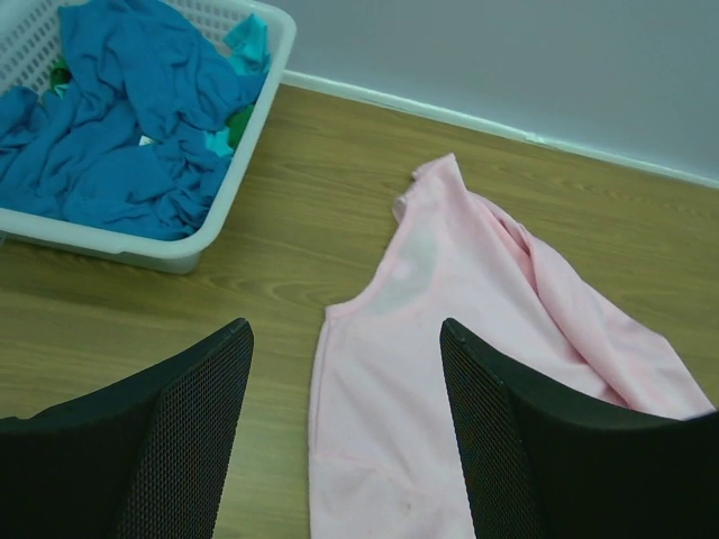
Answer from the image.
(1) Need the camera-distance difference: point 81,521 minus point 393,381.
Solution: Approximately -0.351 meters
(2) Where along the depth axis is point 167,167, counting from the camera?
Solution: Approximately 0.409 meters
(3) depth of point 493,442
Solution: Approximately 0.093 meters
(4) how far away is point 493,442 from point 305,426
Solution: Approximately 0.313 meters
